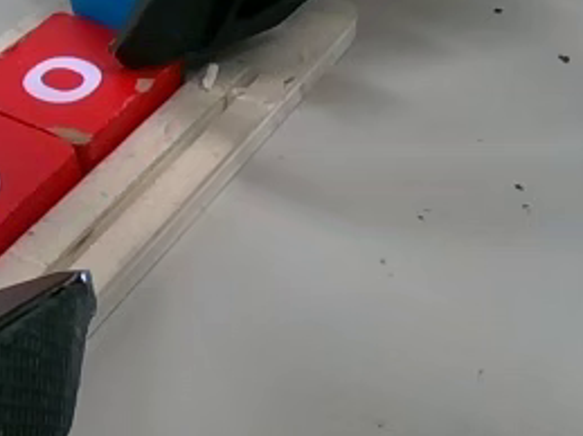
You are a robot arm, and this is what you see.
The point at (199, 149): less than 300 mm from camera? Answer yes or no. yes
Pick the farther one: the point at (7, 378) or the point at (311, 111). The point at (311, 111) is further.
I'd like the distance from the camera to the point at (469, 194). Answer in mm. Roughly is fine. Approximately 163 mm.
